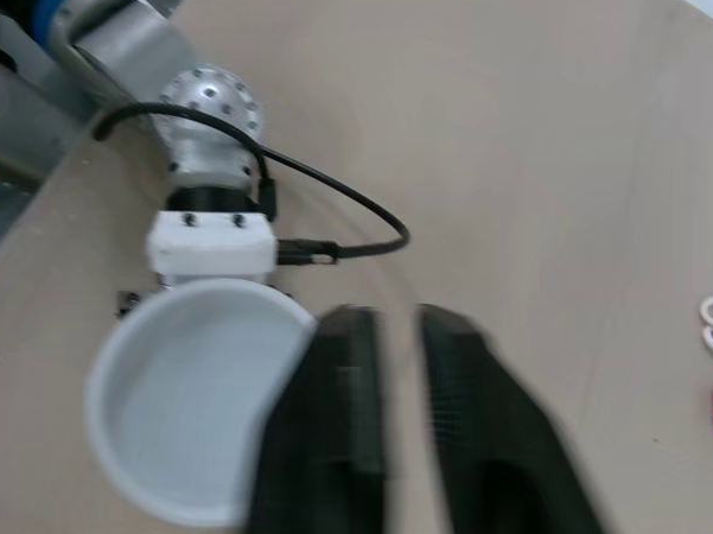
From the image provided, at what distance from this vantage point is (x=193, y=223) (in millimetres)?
190

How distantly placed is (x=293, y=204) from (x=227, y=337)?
18.3 cm

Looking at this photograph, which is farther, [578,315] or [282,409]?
[578,315]

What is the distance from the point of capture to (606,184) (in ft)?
1.298

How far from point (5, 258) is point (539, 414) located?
0.954ft

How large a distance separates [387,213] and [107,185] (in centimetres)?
17.6

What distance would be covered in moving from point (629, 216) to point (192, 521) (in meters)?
0.404

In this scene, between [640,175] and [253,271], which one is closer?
[253,271]

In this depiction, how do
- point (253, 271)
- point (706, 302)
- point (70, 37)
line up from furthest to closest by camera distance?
point (706, 302) → point (70, 37) → point (253, 271)

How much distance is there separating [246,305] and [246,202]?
120 mm

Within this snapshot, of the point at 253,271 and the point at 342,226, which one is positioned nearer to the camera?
the point at 253,271

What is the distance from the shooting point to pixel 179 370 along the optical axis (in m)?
0.127

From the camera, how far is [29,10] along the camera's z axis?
0.241m

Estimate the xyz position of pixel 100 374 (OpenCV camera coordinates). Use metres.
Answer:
(-0.065, 0.027, 0.116)

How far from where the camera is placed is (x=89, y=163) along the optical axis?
28.1cm

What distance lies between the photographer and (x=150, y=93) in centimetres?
24.0

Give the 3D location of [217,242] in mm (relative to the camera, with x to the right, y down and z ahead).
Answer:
(-54, -9, 180)

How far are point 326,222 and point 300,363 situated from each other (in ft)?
0.775

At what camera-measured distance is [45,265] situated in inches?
10.11

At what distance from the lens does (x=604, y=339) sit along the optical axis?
1.148 feet

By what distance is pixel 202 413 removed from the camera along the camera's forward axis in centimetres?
12.7

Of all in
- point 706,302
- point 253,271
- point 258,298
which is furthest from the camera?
point 706,302

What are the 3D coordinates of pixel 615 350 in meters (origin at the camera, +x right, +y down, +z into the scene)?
(0.197, 0.064, 0.350)
